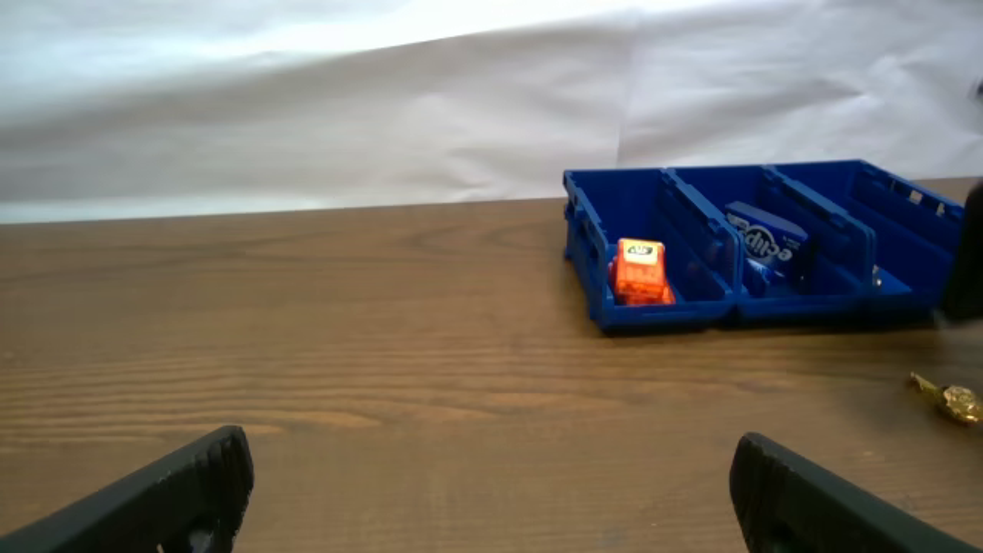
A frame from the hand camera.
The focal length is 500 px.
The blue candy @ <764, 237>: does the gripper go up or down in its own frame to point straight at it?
down
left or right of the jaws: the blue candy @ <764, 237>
right
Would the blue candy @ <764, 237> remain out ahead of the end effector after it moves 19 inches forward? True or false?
false
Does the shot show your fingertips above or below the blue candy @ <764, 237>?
below
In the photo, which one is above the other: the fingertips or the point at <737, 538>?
the fingertips
